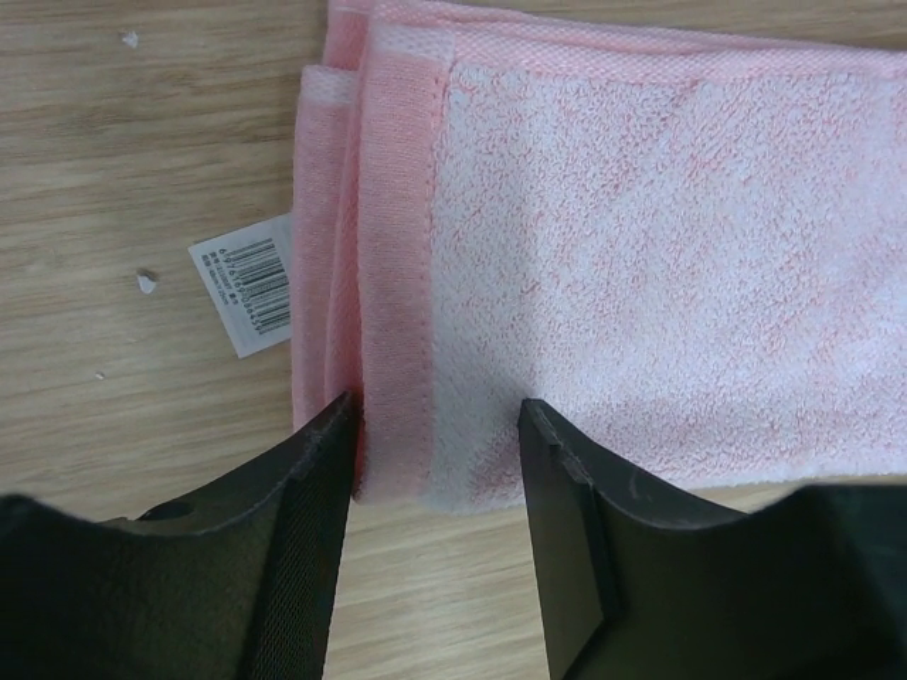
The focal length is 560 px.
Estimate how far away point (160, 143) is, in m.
0.126
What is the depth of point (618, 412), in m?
0.155
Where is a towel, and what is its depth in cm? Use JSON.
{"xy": [631, 227], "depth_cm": 14.3}
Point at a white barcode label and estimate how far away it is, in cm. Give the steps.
Location: (244, 265)
Opposite edges: (238, 231), (283, 340)
Span in pixels = sqrt((283 - 238)^2 + (340 - 231)^2) = 118 px
Actual span ≈ 3.0 cm
Depth = focal length * actual span / span in pixels = 560 * 3.0 / 118 = 14.2 cm
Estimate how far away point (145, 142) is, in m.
0.126
